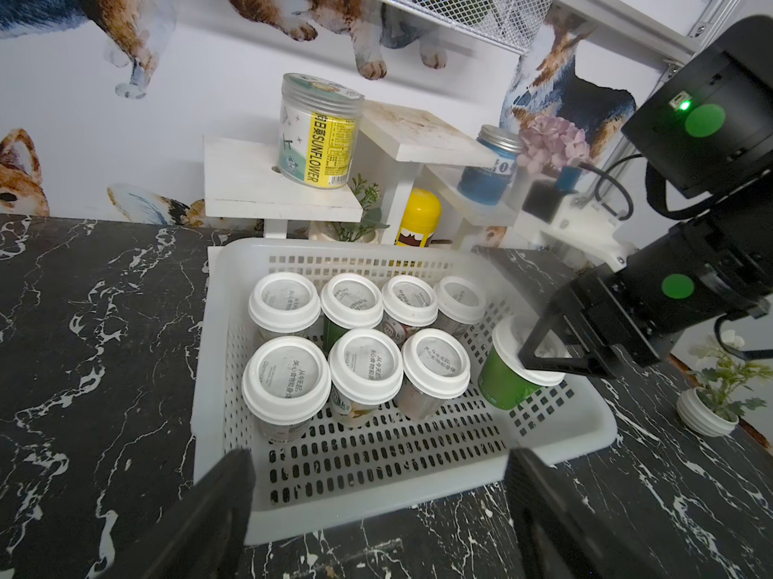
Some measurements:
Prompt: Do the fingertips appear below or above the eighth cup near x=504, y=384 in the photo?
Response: below

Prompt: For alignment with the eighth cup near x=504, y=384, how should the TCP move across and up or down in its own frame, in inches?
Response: right 5.1in; down 6.3in

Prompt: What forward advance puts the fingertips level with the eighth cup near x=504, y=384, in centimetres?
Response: 20.2cm

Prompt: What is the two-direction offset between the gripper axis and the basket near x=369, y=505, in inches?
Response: left 0.3in; down 4.4in

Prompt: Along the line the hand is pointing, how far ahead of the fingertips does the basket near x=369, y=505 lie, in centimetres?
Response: 5.5cm

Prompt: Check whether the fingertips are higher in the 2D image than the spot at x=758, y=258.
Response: no

